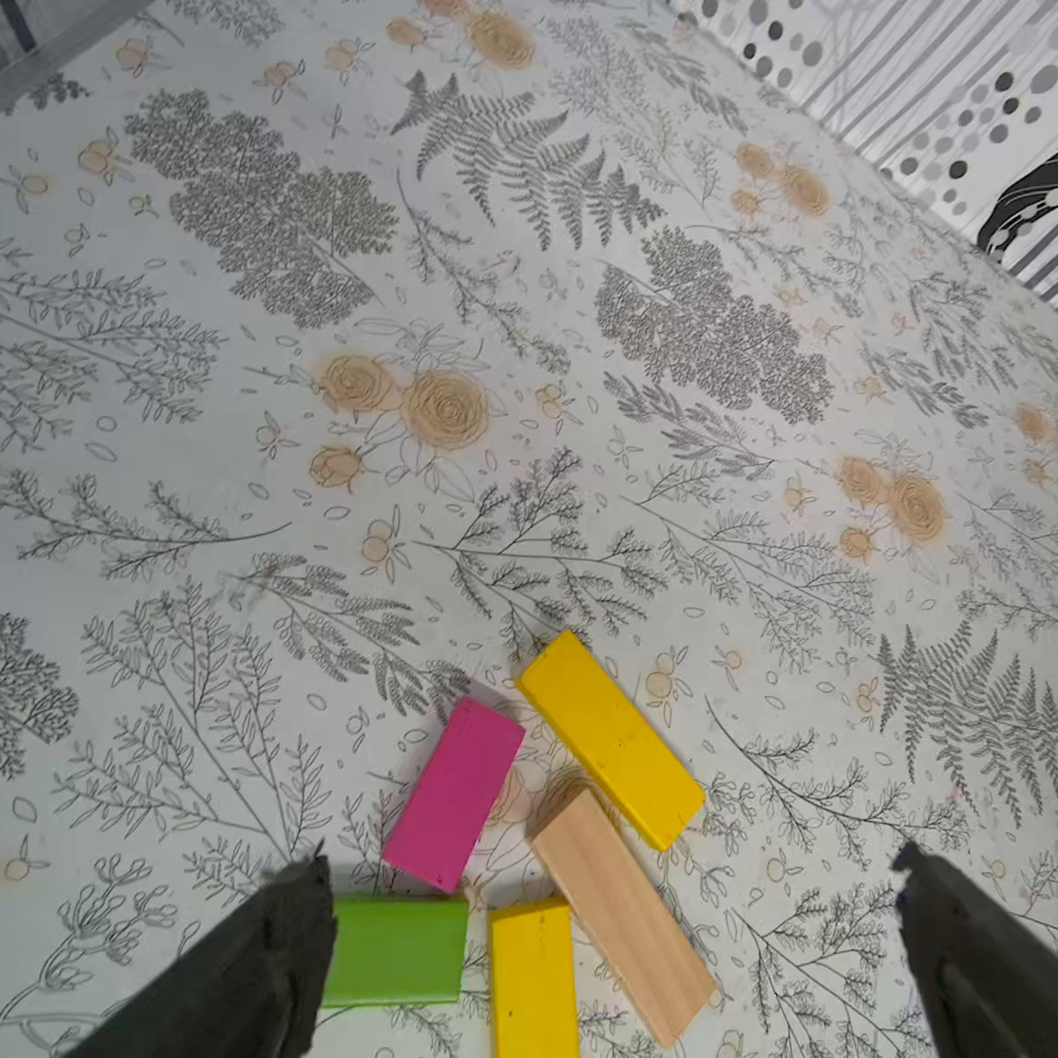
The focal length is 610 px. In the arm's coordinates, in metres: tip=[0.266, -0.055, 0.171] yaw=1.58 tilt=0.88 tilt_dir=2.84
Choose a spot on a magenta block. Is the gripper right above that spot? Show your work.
Magenta block: pixel (455, 793)
Where the gripper would land: (464, 823)
Offset right in the picture ≈ -0.004 m
Offset up in the picture ≈ 0.010 m
Picture right, in the arm's axes = (cos(yaw), sin(yaw)) = (cos(1.58), sin(1.58)) = (-0.009, 1.000)
Picture up, in the arm's axes = (-sin(yaw), cos(yaw)) = (-1.000, -0.009)
Move = offset right * picture right + offset up * picture up = -0.004 * (-0.009, 1.000) + 0.010 * (-1.000, -0.009) = (-0.010, -0.004) m
Target = tip + move = (0.266, -0.055) + (-0.010, -0.004) = (0.256, -0.059) m
Distance to move = sqrt((-0.010)^2 + (-0.004)^2) = 0.011 m
Lined up (within 0.02 m)? 0.011 < 0.02, so yes
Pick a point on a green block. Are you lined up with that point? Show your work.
Green block: pixel (395, 951)
Where the gripper would land: (464, 823)
Offset right in the picture ≈ -0.021 m
Offset up in the picture ≈ -0.038 m
Picture right, in the arm's axes = (cos(yaw), sin(yaw)) = (cos(1.58), sin(1.58)) = (-0.009, 1.000)
Picture up, in the arm's axes = (-sin(yaw), cos(yaw)) = (-1.000, -0.009)
Move = offset right * picture right + offset up * picture up = -0.021 * (-0.009, 1.000) + (-0.038) * (-1.000, -0.009) = (0.038, -0.021) m
Target = tip + move = (0.266, -0.055) + (0.038, -0.021) = (0.304, -0.076) m
Distance to move = sqrt(0.038^2 + (-0.021)^2) = 0.043 m
Lined up (within 0.02 m)? 0.043 >= 0.02, so no
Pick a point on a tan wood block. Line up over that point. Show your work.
Tan wood block: pixel (620, 918)
Where the gripper would land: (464, 823)
Offset right in the picture ≈ 0.063 m
Offset up in the picture ≈ -0.034 m
Picture right, in the arm's axes = (cos(yaw), sin(yaw)) = (cos(1.58), sin(1.58)) = (-0.009, 1.000)
Picture up, in the arm's axes = (-sin(yaw), cos(yaw)) = (-1.000, -0.009)
Move = offset right * picture right + offset up * picture up = 0.063 * (-0.009, 1.000) + (-0.034) * (-1.000, -0.009) = (0.033, 0.063) m
Target = tip + move = (0.266, -0.055) + (0.033, 0.063) = (0.299, 0.008) m
Distance to move = sqrt(0.033^2 + 0.063^2) = 0.071 m
Already lined up (within 0.02 m)? 0.071 >= 0.02, so no
